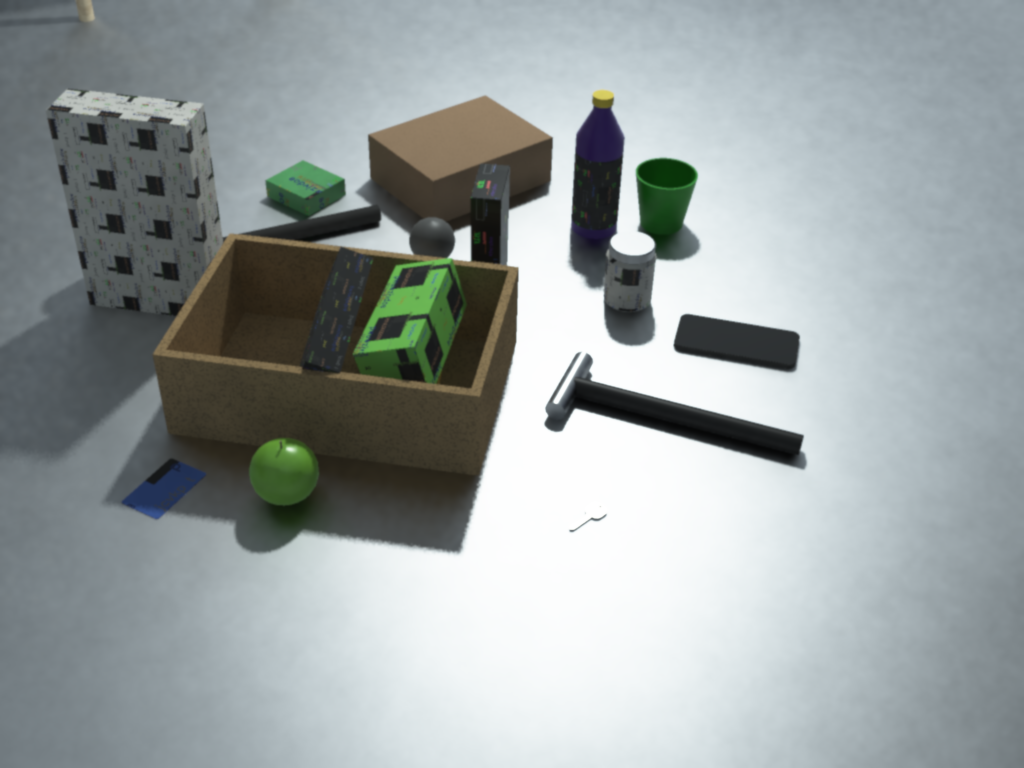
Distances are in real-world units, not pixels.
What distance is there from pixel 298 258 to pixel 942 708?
935 millimetres

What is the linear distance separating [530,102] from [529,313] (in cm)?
61.6

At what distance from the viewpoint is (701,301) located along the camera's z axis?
178.6 cm

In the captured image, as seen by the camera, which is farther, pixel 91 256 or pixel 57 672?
pixel 91 256

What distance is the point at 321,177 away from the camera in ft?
6.45

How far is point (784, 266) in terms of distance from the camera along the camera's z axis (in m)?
1.86

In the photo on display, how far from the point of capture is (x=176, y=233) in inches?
64.77

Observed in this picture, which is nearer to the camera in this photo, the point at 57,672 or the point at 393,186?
the point at 57,672

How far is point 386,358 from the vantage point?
4.808ft

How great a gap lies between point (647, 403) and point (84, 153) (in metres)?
0.76

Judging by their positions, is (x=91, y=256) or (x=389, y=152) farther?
(x=389, y=152)

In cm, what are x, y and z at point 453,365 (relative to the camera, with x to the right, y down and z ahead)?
(-7.5, -2.4, 165.9)

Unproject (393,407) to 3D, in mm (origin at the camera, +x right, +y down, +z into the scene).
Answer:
(-134, 27, 1462)

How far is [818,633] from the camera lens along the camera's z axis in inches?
52.52

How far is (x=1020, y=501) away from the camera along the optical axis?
1492 mm

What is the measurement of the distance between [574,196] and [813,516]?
0.65m

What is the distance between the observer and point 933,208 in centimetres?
198.9
